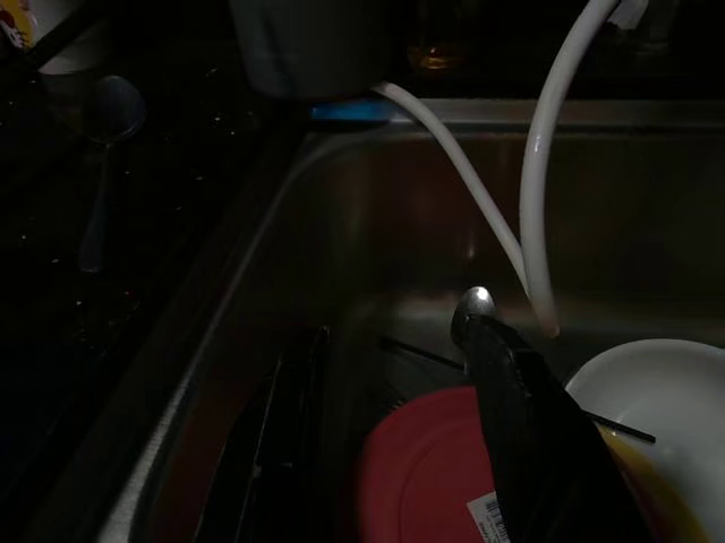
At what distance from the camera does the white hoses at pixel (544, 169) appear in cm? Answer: approx. 19.6 centimeters
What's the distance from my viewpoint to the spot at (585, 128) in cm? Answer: approx. 31.4 centimeters
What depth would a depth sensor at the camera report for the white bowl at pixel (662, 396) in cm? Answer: approx. 30.8 centimeters
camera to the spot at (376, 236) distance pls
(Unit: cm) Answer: approx. 36.9 centimeters
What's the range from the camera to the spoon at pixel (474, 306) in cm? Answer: approx. 39.9 centimeters
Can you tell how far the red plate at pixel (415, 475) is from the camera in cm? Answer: approx. 30.6 centimeters
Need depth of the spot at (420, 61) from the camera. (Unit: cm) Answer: approx. 33.8 centimeters
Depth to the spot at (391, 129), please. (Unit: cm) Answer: approx. 33.1 centimeters
